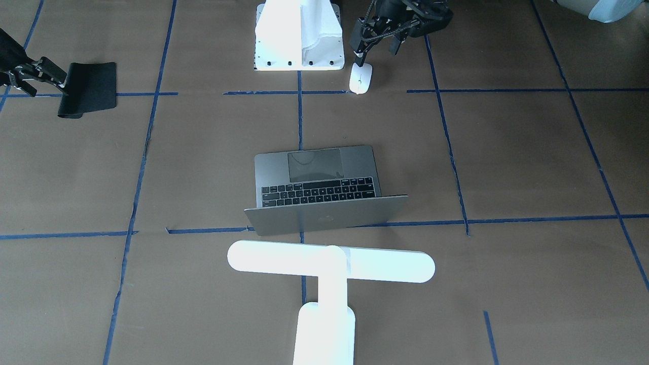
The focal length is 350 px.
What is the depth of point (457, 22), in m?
1.140
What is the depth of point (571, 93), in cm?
103.9
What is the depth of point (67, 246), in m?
0.793
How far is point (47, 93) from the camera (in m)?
0.961
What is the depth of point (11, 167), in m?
0.862
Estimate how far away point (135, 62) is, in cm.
101.7
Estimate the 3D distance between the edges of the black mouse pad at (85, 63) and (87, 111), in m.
0.159
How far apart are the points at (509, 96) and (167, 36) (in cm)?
103.7
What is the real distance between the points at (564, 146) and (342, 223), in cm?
66.1
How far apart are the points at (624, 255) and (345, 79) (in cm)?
83.5
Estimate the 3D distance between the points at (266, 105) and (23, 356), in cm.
76.6
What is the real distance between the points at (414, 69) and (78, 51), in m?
0.988
